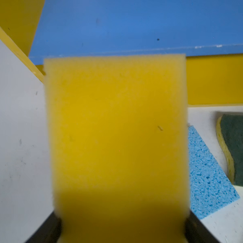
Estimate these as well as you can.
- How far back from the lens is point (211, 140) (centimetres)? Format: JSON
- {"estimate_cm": 25.0}
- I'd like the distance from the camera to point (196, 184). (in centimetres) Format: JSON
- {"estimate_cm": 21.7}
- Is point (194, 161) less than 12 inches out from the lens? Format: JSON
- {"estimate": true}
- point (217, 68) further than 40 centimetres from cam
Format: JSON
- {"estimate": false}
